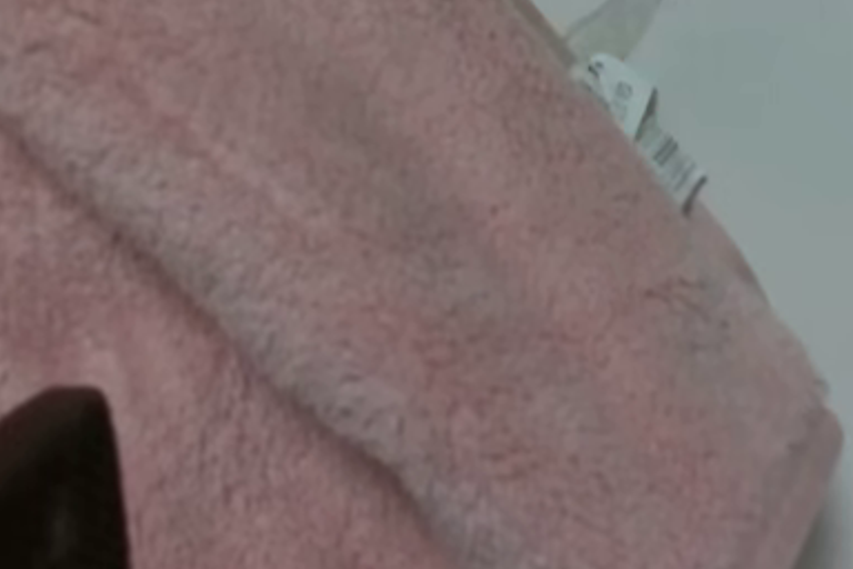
Operator: you're the gripper. is the towel seen at (245, 161) less than 33 millimetres from your fingertips? (yes/no)
Robot: No.
